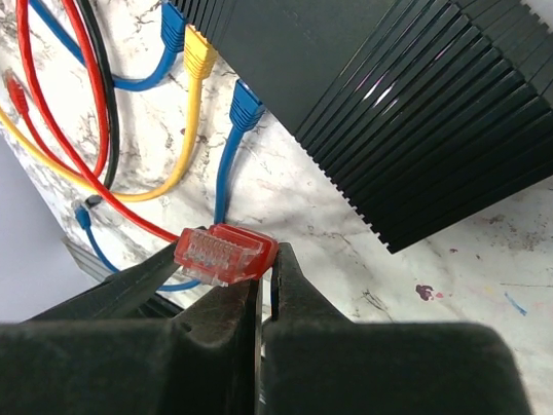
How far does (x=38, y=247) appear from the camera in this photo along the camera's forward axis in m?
0.71

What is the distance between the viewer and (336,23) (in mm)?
98

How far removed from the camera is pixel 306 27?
0.10 meters

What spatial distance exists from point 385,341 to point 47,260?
0.81 meters

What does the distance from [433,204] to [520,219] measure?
0.121ft

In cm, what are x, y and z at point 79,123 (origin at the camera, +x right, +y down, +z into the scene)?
(-16.8, -7.2, 34.6)

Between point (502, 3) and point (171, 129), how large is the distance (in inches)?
7.64

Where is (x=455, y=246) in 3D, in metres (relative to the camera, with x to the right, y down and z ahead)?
(0.066, 0.014, 0.145)

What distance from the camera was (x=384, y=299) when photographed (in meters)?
0.19

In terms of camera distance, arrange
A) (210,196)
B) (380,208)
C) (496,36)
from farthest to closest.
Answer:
(210,196) → (380,208) → (496,36)

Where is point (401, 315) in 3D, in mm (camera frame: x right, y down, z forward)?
(59, 51, 189)

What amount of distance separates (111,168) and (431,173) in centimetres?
25.2

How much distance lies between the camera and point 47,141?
0.45m

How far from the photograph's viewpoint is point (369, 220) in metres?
0.13

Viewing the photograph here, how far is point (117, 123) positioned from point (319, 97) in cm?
18.9

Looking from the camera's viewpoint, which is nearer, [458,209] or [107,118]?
[458,209]

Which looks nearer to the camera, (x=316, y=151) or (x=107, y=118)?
(x=316, y=151)

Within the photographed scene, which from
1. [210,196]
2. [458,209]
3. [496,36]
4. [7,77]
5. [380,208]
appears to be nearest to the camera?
[496,36]

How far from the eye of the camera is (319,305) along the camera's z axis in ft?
0.28

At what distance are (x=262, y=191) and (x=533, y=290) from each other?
12.8 centimetres

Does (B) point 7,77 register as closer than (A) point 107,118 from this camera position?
No

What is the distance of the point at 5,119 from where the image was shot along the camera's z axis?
0.32 m

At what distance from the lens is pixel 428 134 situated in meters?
0.10
